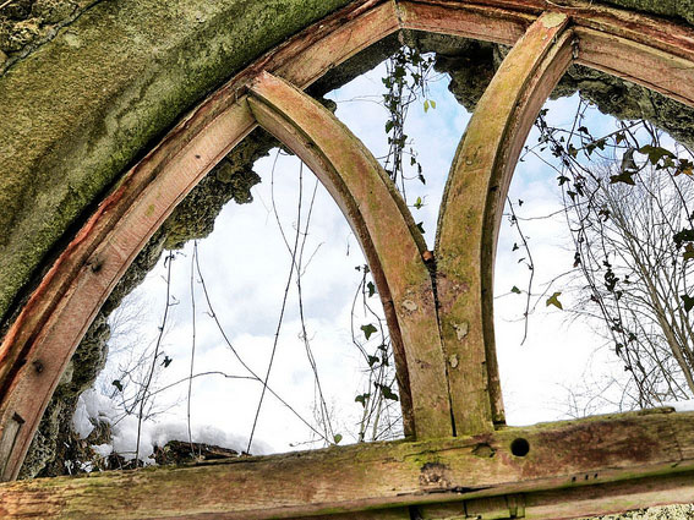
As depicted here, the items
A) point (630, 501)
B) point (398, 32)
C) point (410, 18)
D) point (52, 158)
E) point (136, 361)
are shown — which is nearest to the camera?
point (630, 501)

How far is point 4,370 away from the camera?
1180 mm

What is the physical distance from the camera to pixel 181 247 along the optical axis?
1913 mm

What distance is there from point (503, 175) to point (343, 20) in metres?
0.65

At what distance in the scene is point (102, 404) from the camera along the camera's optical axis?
226cm

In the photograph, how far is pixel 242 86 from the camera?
1.48 meters

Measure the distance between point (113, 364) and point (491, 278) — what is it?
8522 millimetres

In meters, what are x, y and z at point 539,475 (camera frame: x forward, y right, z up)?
(0.91, 0.29, -0.32)

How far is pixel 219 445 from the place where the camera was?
2290 millimetres

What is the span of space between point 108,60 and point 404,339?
0.90 meters

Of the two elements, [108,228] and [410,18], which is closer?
[108,228]

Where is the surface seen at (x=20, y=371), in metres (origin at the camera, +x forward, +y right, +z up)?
(1.20, -0.64, -0.22)

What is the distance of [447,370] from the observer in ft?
3.42

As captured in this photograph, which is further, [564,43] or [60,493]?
[564,43]

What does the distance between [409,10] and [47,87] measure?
2.95 feet

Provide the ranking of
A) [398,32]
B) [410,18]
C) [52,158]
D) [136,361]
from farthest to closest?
[136,361] > [398,32] > [410,18] > [52,158]

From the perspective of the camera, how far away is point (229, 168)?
181cm

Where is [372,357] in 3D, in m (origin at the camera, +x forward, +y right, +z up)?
(1.78, 0.08, -0.29)

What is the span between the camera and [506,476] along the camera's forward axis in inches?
36.0

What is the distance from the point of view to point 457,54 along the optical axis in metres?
2.04

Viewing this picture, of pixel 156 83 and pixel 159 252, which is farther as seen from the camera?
pixel 159 252

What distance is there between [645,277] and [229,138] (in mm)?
3082

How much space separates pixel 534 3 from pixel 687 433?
1.07 metres
